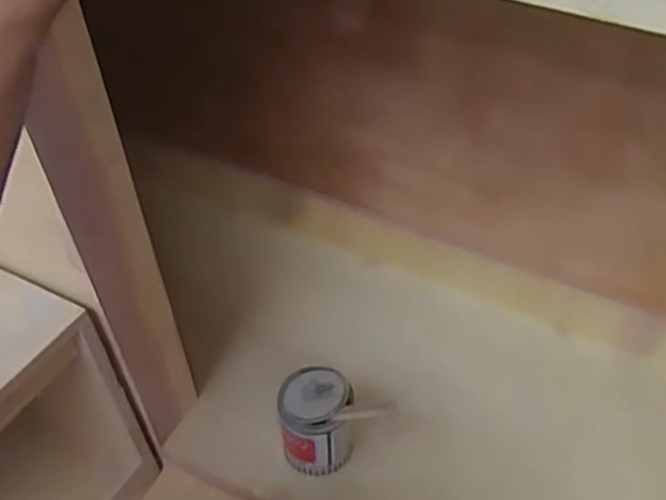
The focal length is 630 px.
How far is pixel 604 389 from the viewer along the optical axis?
41.93 inches

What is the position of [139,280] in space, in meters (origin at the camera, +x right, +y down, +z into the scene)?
(-0.254, 0.040, 0.858)

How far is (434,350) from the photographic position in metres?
1.186

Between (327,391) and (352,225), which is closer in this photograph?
(327,391)

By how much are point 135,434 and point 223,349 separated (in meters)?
0.385

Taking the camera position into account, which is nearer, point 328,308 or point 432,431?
point 432,431

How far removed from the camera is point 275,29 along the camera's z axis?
1106mm

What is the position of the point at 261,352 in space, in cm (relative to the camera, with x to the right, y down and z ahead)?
(-14.1, 20.6, 127.6)

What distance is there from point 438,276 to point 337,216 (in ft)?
0.795

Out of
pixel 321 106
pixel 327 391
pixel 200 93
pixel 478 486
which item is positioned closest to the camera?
pixel 327 391

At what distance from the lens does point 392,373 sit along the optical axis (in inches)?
46.36

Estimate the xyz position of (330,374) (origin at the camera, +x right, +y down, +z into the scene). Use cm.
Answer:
(-0.3, 17.6, 89.2)

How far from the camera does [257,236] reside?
136.4cm

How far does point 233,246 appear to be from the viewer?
1.382 m

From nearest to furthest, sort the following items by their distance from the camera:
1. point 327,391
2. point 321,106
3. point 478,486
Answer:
1. point 327,391
2. point 478,486
3. point 321,106

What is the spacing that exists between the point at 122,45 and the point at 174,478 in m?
0.811

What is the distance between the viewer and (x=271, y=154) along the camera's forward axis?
131.7 cm

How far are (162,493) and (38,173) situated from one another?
0.615 metres

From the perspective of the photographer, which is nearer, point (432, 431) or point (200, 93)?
point (432, 431)

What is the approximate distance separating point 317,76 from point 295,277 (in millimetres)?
415

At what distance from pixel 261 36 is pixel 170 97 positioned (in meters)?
0.299

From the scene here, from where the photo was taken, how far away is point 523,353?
1.142 meters

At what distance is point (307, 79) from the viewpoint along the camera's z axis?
3.819 feet
